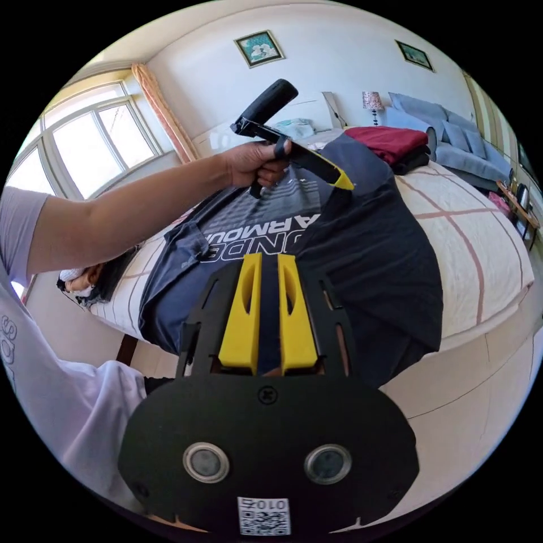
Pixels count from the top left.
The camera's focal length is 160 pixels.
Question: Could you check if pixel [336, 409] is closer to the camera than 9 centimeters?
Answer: yes

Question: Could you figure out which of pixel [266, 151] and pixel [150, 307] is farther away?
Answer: Pixel [150, 307] is the more distant one.

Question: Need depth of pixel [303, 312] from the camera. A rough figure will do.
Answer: It's 8 centimeters away.

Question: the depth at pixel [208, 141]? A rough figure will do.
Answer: Around 182 centimeters.

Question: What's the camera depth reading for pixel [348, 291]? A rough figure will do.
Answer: Roughly 18 centimeters from the viewpoint.

